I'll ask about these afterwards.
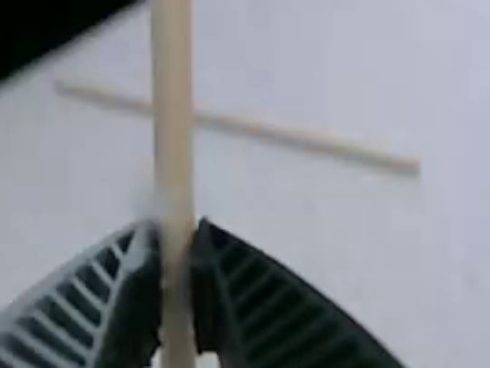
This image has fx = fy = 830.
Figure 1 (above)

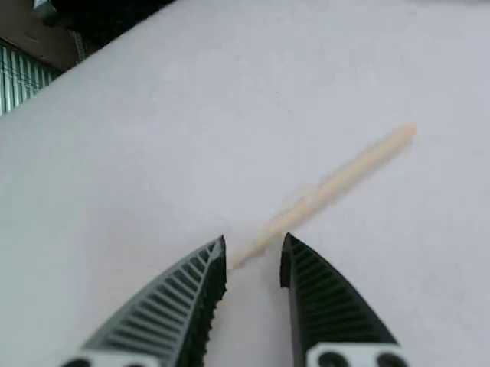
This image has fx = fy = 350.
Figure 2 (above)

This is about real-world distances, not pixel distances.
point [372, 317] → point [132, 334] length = 2.4 inches
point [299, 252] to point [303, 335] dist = 1.5 inches
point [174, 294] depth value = 3.9 inches
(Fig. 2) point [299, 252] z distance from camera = 4.8 inches
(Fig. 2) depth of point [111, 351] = 3.2 inches
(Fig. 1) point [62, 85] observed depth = 15.2 inches
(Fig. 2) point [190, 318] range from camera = 3.7 inches
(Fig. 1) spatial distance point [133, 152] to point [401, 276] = 5.0 inches
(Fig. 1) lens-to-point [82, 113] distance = 15.0 inches
